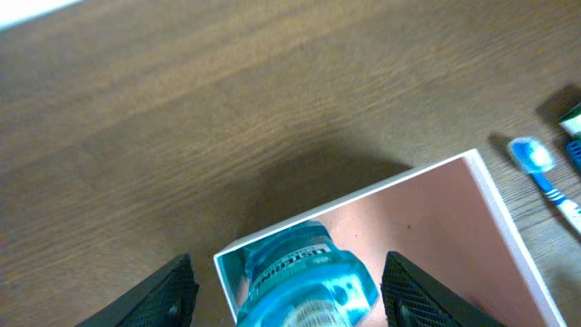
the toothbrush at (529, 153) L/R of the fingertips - right
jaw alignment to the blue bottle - right by 1.1 centimetres and down by 3.8 centimetres
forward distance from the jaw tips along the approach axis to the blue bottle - 2.4 centimetres
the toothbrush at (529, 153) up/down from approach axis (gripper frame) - down by 4.0 centimetres
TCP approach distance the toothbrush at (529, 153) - 18.4 centimetres
